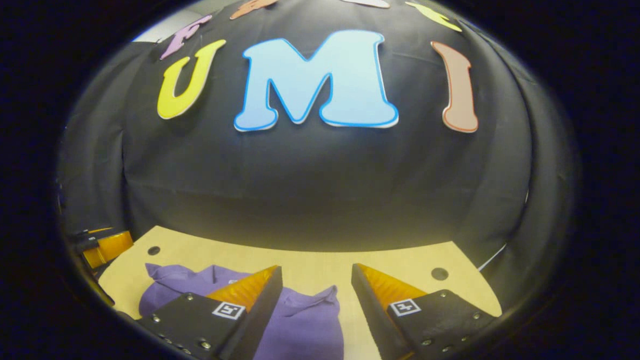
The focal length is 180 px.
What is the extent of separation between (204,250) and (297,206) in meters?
0.320

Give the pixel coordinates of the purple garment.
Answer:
[299, 327]

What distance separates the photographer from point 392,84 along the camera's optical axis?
27.6 centimetres

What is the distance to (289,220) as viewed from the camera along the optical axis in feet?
1.263

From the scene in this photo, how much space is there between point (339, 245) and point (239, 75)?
533mm

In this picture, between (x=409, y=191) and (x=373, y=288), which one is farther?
(x=409, y=191)

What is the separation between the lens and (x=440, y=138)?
12.36 inches

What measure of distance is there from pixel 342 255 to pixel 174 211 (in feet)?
1.801

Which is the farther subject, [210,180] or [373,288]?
[210,180]

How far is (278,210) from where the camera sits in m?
0.378

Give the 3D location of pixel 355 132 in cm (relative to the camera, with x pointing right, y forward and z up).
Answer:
(6.8, 31.4, 10.4)

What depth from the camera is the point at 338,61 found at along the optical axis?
268 mm

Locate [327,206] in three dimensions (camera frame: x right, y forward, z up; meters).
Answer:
(0.017, 0.370, -0.064)

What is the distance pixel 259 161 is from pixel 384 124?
0.874 feet

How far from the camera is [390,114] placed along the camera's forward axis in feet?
0.956

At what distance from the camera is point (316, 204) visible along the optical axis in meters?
0.369

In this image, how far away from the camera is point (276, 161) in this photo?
0.343m

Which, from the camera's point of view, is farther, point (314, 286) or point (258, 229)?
point (258, 229)

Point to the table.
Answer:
(401, 260)
